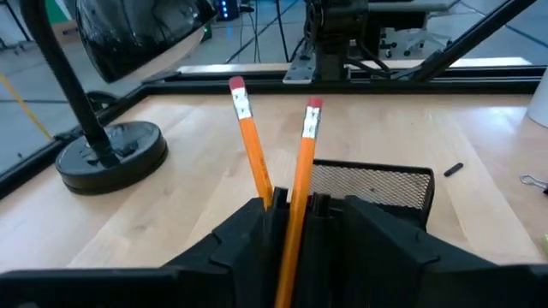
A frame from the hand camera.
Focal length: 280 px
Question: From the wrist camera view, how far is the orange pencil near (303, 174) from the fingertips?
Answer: 1.3 centimetres

